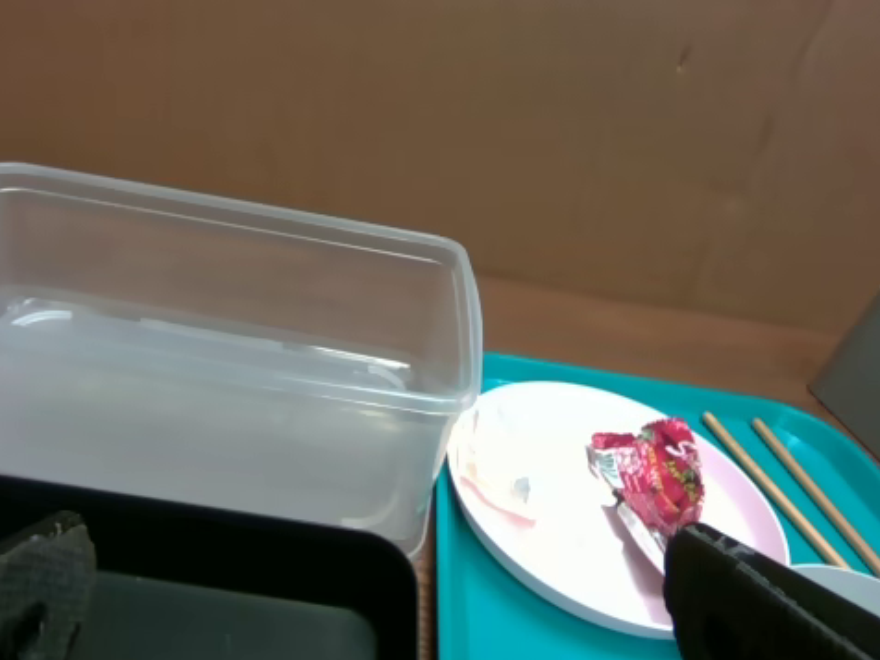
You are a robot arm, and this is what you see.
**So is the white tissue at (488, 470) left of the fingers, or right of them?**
right

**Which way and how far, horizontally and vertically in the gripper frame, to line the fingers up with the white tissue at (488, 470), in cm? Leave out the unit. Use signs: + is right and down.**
6.1, 15.0

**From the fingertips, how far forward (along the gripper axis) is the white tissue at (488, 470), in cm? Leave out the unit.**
20.6

